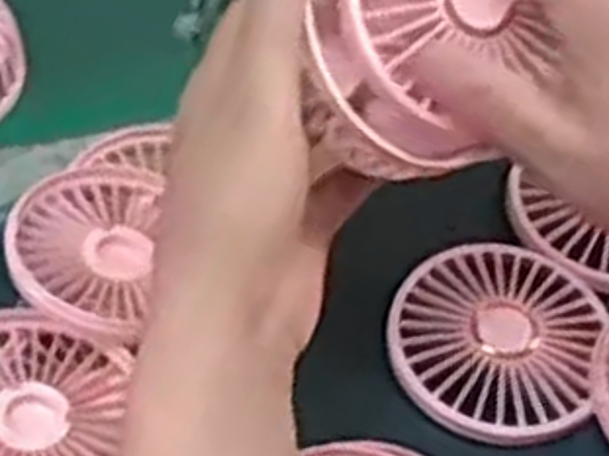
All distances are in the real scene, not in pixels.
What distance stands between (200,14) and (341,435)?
16.6 centimetres

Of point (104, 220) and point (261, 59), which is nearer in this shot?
point (261, 59)

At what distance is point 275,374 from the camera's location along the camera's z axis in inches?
16.67

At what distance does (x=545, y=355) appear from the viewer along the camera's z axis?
0.546m

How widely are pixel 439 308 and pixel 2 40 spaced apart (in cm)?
22.6

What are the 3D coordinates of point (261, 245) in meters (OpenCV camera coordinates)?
(-0.013, 0.005, 0.418)

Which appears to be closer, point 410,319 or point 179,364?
point 179,364

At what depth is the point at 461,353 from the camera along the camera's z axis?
54.2 cm

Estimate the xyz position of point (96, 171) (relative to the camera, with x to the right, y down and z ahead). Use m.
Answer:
(-0.085, -0.023, 0.572)

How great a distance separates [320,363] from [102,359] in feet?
0.282

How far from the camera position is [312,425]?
53.4 centimetres

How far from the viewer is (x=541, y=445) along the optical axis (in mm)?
525

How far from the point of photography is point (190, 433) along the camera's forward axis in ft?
1.347

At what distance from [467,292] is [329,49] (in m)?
0.141

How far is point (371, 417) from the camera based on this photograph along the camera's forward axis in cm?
53.3

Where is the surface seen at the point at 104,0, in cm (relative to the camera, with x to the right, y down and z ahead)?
(-10.4, -11.8, 72.5)

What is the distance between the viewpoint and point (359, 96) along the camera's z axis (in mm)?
453

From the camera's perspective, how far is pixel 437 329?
54.7 cm

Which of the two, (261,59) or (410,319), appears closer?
(261,59)

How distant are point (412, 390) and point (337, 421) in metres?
0.032

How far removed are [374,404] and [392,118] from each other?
0.134 metres
